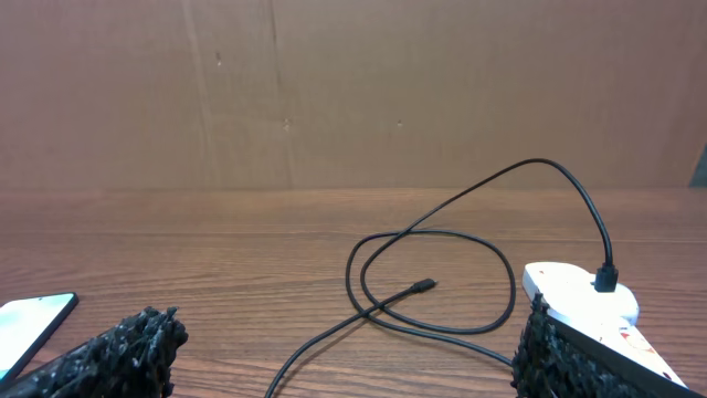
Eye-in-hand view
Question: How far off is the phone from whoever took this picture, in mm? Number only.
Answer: 367

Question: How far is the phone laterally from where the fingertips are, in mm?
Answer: 329 left

